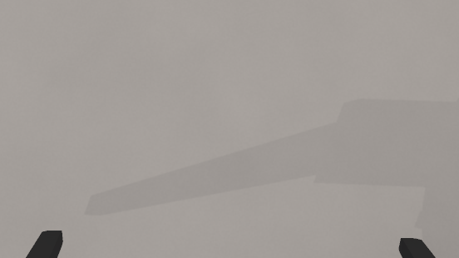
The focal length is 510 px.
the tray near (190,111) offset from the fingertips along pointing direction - 1 inch
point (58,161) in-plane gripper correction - 2 inches to the left, 1 inch up
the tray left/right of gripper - left
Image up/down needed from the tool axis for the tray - up
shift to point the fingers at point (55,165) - 2 inches to the left, 1 inch up
